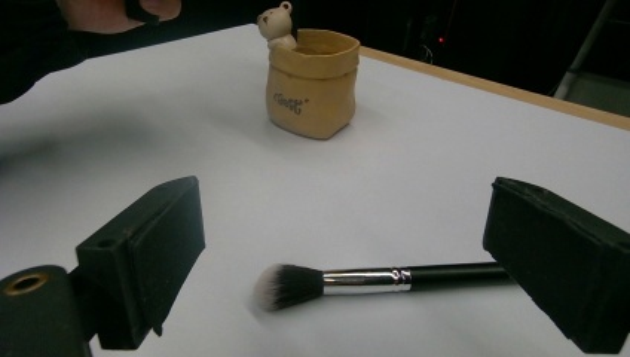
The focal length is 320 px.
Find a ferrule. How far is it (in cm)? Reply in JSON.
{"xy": [351, 281], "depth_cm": 16.4}
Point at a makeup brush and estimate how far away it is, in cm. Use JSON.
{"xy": [291, 284], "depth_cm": 15.9}
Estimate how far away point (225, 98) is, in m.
0.363
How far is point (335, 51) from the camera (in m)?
0.300
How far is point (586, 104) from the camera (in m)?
1.345
